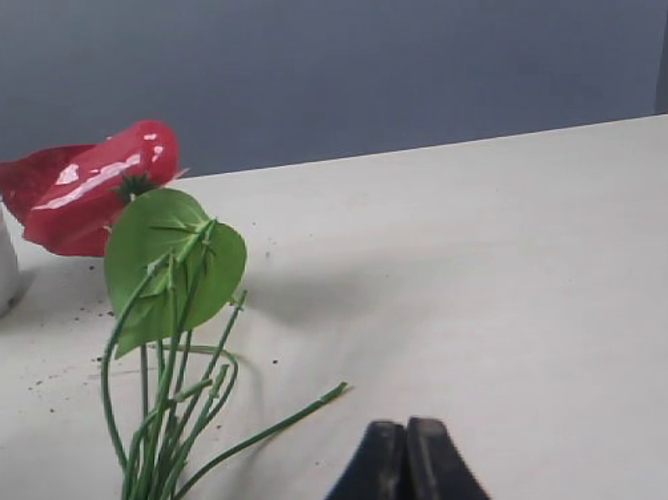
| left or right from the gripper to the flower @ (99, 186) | left |
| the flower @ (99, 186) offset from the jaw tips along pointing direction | 326 mm |
